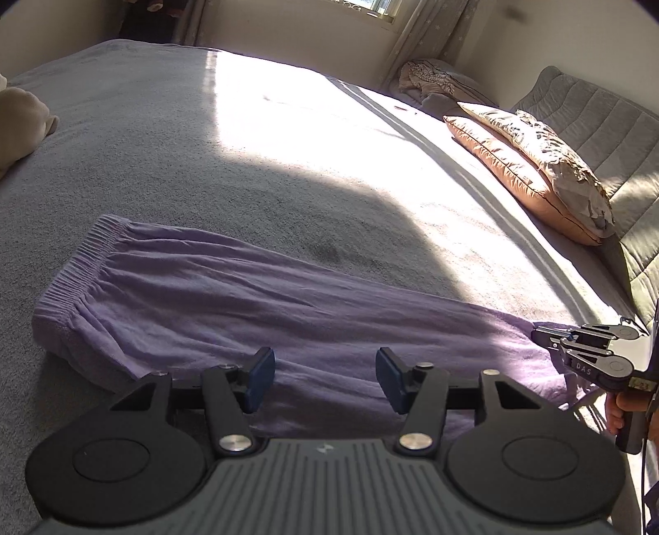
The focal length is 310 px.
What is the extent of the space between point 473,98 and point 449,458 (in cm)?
195.5

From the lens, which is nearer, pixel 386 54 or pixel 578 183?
pixel 578 183

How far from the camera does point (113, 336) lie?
0.138 metres

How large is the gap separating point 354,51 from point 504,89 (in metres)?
1.107

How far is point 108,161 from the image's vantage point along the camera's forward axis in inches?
10.61

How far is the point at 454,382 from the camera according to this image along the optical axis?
0.304 ft

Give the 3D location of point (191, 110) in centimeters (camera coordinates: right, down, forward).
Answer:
(-23.0, -29.3, 43.8)

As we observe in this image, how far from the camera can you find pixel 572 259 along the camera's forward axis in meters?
0.595

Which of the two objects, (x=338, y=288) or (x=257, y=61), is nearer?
(x=338, y=288)

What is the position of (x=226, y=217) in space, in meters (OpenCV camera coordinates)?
(-0.088, -0.056, 0.264)

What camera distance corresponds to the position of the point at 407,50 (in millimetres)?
1722

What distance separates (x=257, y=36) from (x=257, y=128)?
195.1 centimetres

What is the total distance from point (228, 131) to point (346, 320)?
35.5 centimetres

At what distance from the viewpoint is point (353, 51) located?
1801 millimetres

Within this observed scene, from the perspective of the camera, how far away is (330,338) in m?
0.207

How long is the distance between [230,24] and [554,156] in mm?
2177

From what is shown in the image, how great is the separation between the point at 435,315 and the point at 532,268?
31.4cm

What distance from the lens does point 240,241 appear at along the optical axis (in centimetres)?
23.8

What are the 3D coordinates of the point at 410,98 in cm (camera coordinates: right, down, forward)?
(54.9, -115.9, 166.3)

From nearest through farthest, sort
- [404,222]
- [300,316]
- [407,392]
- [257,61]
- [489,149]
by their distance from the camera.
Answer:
[407,392] < [300,316] < [404,222] < [489,149] < [257,61]

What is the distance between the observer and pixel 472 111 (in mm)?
953

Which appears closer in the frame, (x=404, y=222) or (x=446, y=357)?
(x=446, y=357)

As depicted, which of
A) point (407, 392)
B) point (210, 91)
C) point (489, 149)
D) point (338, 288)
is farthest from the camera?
point (489, 149)
